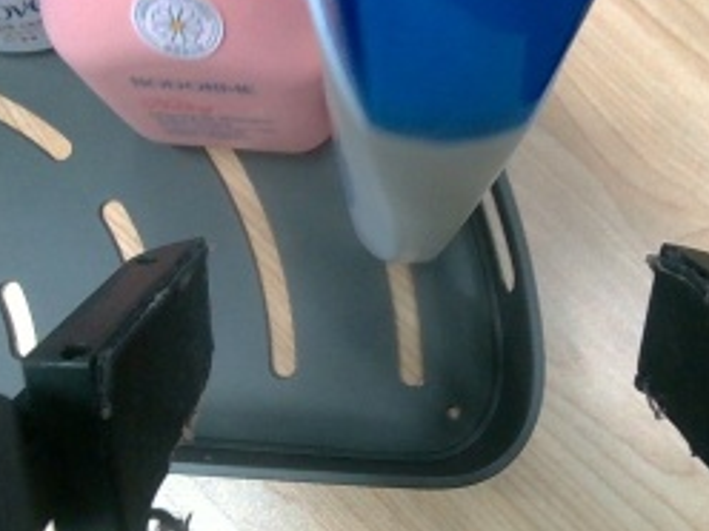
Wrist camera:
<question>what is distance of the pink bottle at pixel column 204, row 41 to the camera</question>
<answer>12.6 cm</answer>
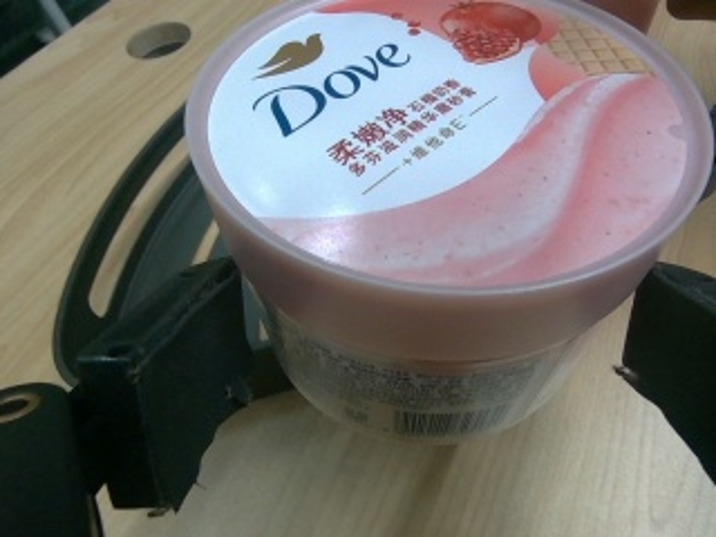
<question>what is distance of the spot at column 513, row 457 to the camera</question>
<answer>17.9 cm</answer>
